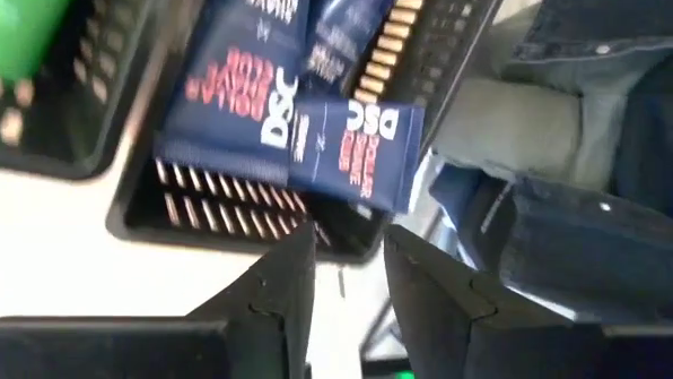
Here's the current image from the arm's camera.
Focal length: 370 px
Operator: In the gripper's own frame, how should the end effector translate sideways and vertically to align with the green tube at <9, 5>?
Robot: left: 0.091 meters and up: 0.066 meters
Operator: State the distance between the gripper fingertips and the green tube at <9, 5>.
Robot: around 0.112 meters
